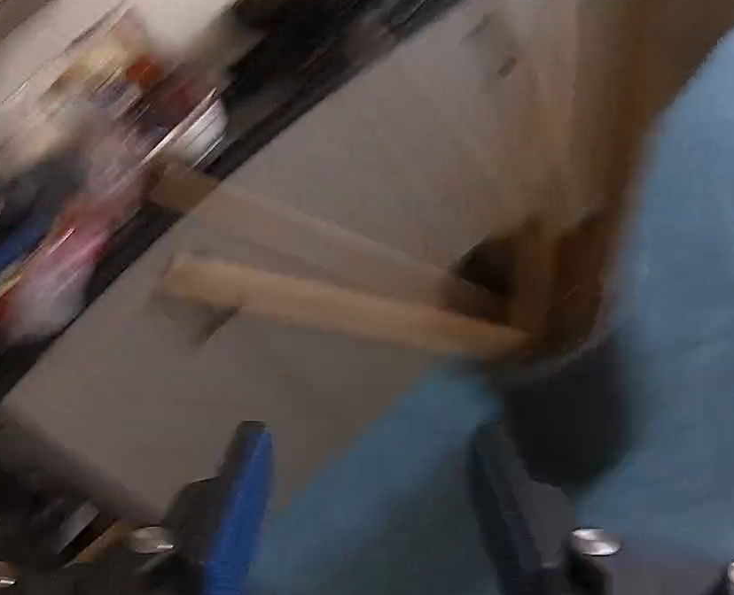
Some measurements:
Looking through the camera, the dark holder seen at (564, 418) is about 22.7 centimeters away.
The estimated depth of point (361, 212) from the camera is 100.6 centimeters.
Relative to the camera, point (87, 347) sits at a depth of 82.1 centimeters.
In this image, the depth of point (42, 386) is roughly 79.6 centimeters.
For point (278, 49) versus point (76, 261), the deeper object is point (278, 49).
